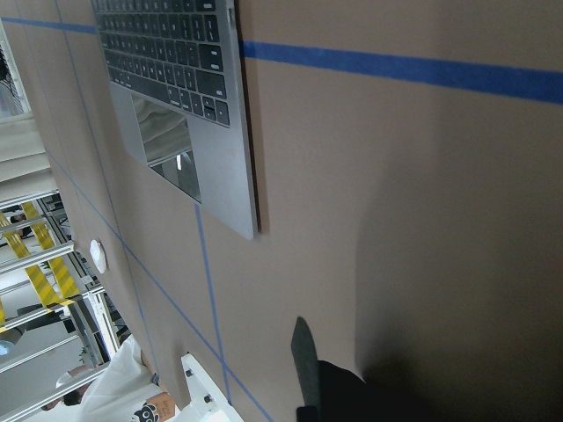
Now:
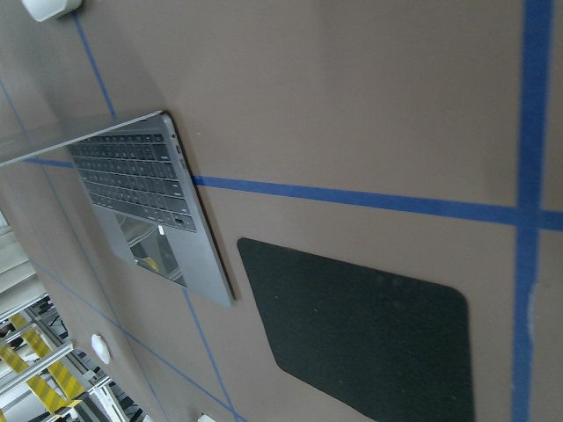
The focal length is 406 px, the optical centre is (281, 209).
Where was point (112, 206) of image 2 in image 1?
[130, 84]
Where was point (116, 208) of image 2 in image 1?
[135, 88]
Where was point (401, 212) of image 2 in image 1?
out of view
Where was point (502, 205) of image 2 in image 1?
out of view
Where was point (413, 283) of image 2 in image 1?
out of view
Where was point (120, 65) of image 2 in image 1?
out of view
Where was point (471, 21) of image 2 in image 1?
out of view
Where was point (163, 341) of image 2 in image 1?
[161, 264]
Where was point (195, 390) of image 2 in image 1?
[186, 325]
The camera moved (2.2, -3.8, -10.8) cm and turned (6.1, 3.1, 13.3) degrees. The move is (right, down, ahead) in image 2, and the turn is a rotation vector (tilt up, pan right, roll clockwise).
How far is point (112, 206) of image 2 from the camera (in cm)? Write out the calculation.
Same point in image 1: (130, 84)
Lens distortion: small
With the camera's turn undone = (130, 84) rotated by (-6.1, -3.1, -13.3) degrees = (88, 168)
Parallax in y = 168 − 206 = -38 px
Pixels from centre = 168 − 209 = -41 px
Depth = (focal length × move down − pixels from centre × move ahead) / parallax = (406 × (-3.8) − (-41) × (-10.8)) / (-38) = (-1542.8 − 442.8) / (-38) = -1985.6 / (-38) = 52.3 cm
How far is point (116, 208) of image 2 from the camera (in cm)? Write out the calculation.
Same point in image 1: (135, 88)
Lens distortion: small
With the camera's turn undone = (135, 88) rotated by (-6.1, -3.1, -13.3) degrees = (94, 170)
Parallax in y = 170 − 208 = -38 px
Pixels from centre = 170 − 209 = -39 px
Depth = (focal length × move down − pixels from centre × move ahead) / parallax = (406 × (-3.8) − (-39) × (-10.8)) / (-38) = (-1542.8 − 421.2) / (-38) = -1964 / (-38) = 51.7 cm
